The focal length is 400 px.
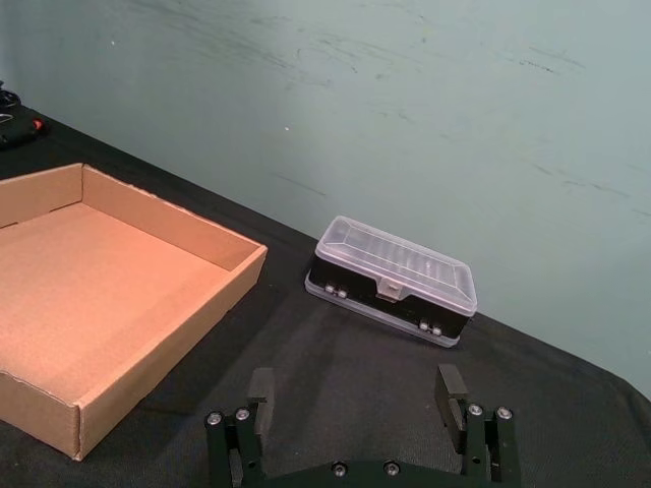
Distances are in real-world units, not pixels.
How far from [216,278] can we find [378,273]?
0.146m

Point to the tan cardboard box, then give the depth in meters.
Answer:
[93,295], 0.292 meters

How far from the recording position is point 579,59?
1.802ft

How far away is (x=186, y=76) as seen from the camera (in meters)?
0.762

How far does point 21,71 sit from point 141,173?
68.0 cm

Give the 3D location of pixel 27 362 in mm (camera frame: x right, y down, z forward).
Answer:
(-173, 69, 231)

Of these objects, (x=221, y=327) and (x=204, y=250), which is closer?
(x=221, y=327)

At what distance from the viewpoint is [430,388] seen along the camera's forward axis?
32.7 centimetres

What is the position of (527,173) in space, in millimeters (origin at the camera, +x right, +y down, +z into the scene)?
(317, -112, 623)

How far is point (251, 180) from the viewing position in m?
0.798

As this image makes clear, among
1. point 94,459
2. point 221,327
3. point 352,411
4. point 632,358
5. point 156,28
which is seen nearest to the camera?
point 94,459

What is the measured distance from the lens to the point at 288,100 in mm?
711

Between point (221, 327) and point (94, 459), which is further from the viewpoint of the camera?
point (221, 327)

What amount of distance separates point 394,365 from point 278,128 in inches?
20.92

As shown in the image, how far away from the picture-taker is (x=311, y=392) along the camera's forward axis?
28.4 cm

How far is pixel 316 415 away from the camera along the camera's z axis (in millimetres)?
268

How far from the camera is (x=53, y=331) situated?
254 mm

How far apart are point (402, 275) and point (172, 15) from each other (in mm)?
676
